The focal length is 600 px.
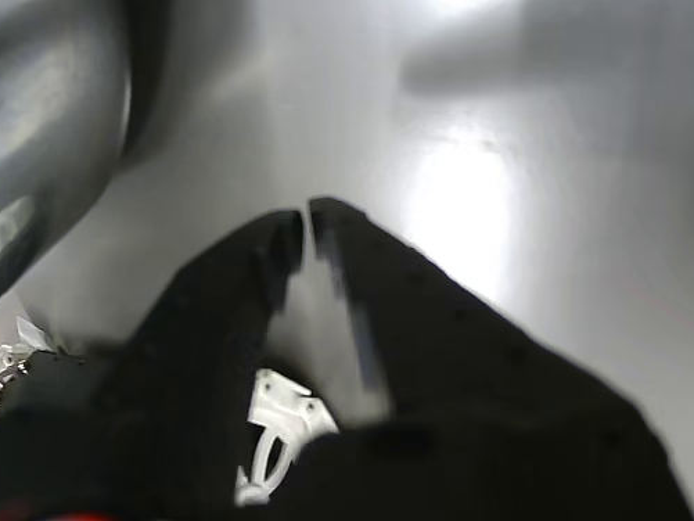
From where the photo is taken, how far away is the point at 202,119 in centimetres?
17.3

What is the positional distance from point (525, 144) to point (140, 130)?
12.9 cm

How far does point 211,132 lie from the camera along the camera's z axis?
176 millimetres

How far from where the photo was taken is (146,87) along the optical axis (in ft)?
0.582

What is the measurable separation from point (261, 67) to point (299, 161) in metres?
0.030

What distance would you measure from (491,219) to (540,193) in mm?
16

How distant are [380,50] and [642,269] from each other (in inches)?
3.22

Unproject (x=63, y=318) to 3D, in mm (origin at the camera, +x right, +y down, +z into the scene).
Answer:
(-173, 35, 331)

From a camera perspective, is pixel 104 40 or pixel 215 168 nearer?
pixel 104 40

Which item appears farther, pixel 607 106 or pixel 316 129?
pixel 316 129

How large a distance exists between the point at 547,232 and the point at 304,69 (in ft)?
0.238

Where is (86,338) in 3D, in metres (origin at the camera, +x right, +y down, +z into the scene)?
(-0.156, 0.046, 0.329)

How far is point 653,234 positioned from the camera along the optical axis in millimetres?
124

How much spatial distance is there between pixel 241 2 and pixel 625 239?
0.364ft

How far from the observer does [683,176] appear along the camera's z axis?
112mm

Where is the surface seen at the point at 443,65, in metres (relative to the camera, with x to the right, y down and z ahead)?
(0.021, -0.043, 0.126)

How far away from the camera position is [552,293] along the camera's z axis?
15.1 cm

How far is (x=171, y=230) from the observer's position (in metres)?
0.219

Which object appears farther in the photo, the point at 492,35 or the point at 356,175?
the point at 356,175

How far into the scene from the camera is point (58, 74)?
0.130 meters

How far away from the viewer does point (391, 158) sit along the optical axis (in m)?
0.150
